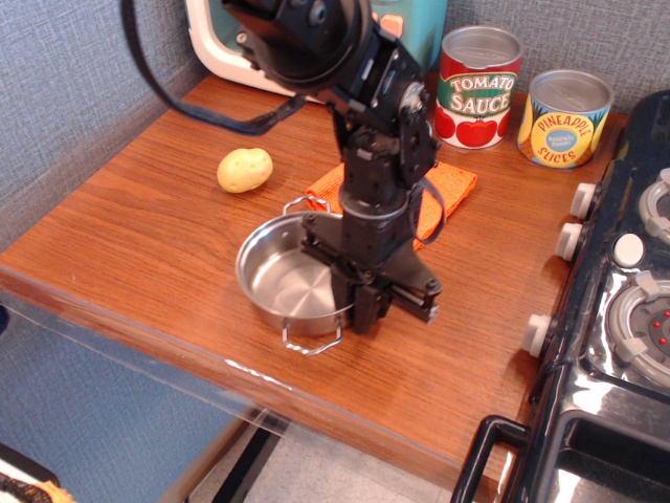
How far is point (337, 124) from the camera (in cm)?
33.9
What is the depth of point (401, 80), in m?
0.29
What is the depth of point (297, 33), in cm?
22.0
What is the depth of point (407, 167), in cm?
33.5
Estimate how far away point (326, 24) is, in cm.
23.1
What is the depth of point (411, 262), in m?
0.39
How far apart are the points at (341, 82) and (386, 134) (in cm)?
4.9
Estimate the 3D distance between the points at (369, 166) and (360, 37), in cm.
11.0
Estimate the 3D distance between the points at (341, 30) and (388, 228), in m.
0.15
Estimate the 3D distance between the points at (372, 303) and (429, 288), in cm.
4.0
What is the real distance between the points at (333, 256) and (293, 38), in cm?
21.4
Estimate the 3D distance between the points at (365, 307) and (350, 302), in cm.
1.9
